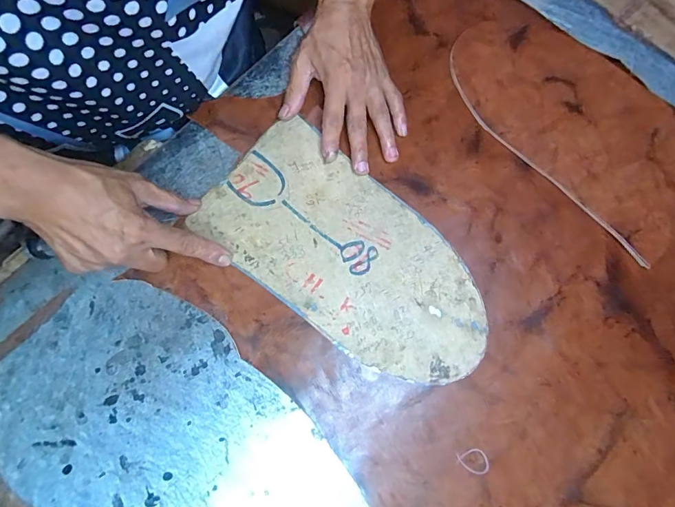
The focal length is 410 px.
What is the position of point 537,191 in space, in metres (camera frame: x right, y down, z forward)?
(0.209, -0.064, 0.423)

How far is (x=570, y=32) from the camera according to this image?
1.512 ft

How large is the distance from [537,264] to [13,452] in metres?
0.502

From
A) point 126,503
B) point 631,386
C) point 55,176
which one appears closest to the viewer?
point 55,176

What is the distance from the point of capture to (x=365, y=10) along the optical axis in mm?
405

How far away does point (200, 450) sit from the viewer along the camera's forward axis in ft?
1.177

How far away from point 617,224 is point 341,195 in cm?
28.1

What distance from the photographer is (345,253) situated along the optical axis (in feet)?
1.308

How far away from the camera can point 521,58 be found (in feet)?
1.477

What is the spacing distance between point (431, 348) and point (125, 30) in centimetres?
34.6

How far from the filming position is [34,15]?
0.227 m

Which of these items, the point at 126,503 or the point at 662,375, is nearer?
the point at 126,503

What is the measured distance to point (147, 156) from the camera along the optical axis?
41.3 cm

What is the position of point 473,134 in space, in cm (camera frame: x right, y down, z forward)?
(14.6, -12.7, 43.4)

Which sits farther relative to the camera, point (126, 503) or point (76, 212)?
point (126, 503)

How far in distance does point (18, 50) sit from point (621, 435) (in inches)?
21.58

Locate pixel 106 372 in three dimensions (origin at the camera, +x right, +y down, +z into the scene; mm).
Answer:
(-208, 107, 365)

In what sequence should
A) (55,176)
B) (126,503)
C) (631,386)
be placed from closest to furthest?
(55,176), (126,503), (631,386)

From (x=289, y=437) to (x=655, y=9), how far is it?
620mm

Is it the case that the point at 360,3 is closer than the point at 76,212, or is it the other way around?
the point at 76,212

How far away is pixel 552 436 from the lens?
371mm

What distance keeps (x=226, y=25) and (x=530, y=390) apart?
0.421 meters

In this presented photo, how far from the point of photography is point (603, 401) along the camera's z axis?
0.382 meters
